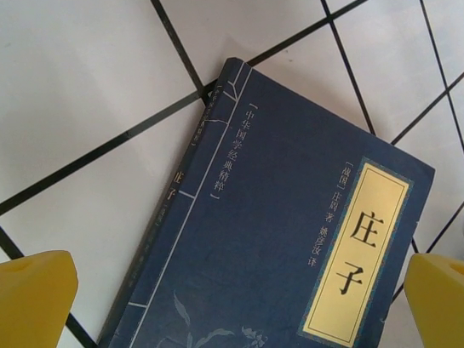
- How far are the fingers' ends from the cover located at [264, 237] in m? Number only.
= 0.070
- Is the yellow label on the left or right of the gripper as seen in the photo?
= right
- Ignoring left-right and up-down, how far ahead of the fingers along the tool axis is the yellow label in m? Number only.
= 0.065
